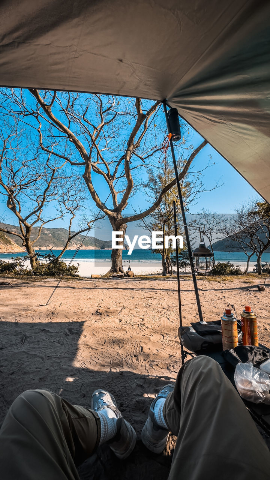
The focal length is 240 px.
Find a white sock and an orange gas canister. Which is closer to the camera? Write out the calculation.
White sock: pixel (107, 424), depth ≈ 98.4 cm
Orange gas canister: pixel (249, 327), depth ≈ 116.1 cm
Comparison: 98.4 < 116.1
Closer to the camera: white sock
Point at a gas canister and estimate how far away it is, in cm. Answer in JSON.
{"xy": [229, 330], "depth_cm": 114.4}
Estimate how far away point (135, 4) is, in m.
1.059
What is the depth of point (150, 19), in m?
1.140
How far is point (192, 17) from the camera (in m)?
1.124
